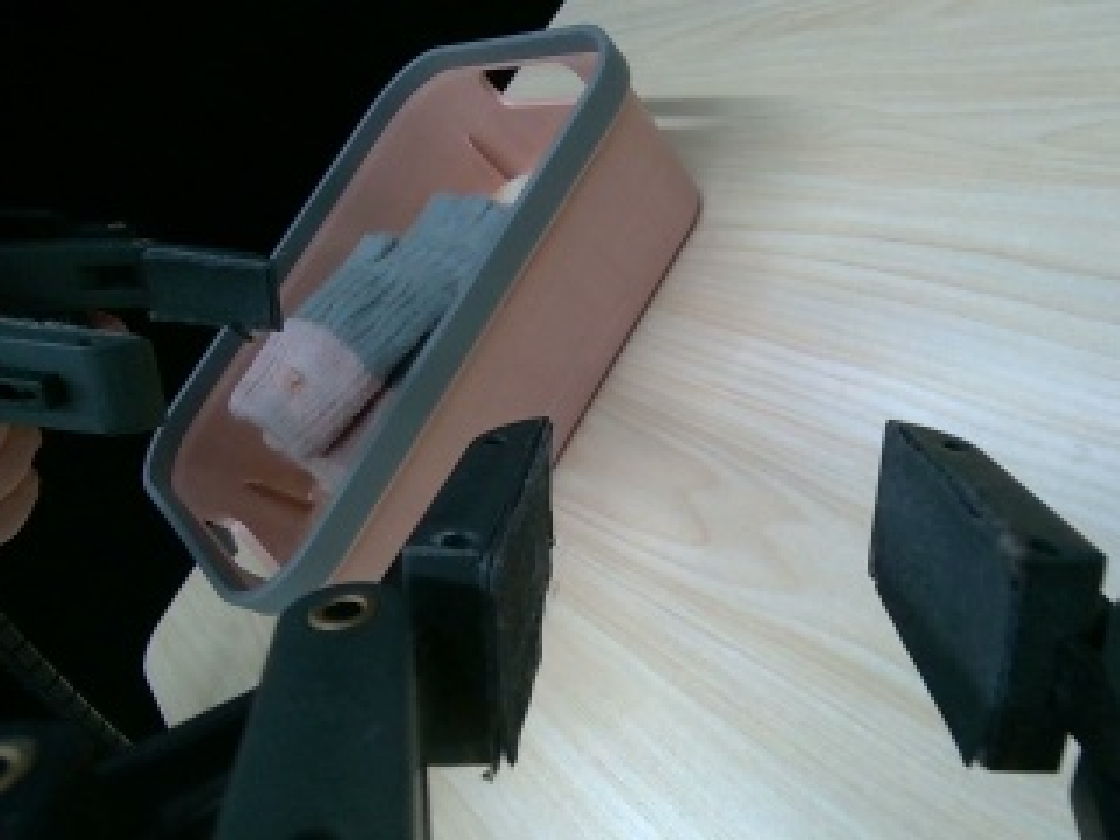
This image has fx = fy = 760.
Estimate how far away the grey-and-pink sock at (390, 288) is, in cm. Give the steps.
True size ~ 14.9 cm
Opposite edges: (265, 431), (471, 197)
Size in pixels = sqrt((471 - 265)**2 + (431 - 197)**2) = 312 px
Depth = focal length * true size / size in pixels = 760 * 14.9 / 312 = 36.3 cm
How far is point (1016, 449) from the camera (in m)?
0.228
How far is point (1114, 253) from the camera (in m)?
0.237
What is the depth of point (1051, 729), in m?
0.072
